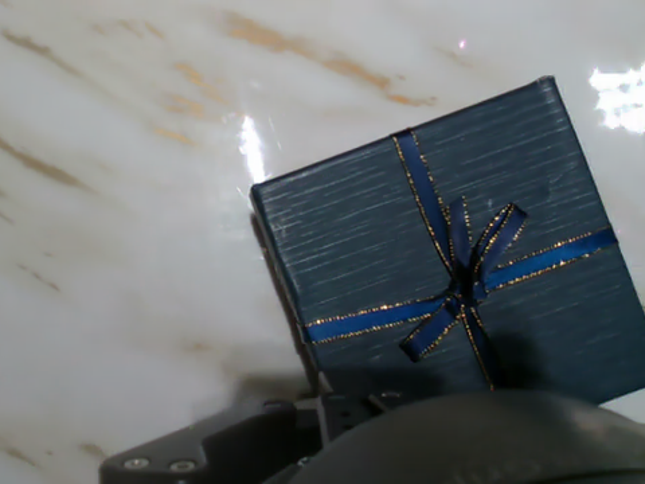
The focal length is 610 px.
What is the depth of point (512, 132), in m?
0.261
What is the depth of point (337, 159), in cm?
26.9
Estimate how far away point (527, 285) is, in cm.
26.0
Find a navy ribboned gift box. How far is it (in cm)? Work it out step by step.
Position in the image: (440, 239)
Opposite edges: (302, 341), (608, 227)
Span in the image = √((608 − 302)² + (341 − 227)²) = 327 px
Physical span ≈ 14.0 cm
Distance from the camera = focal length × physical span ÷ span in the image = 610 × 14.0 ÷ 327 = 26.1 cm
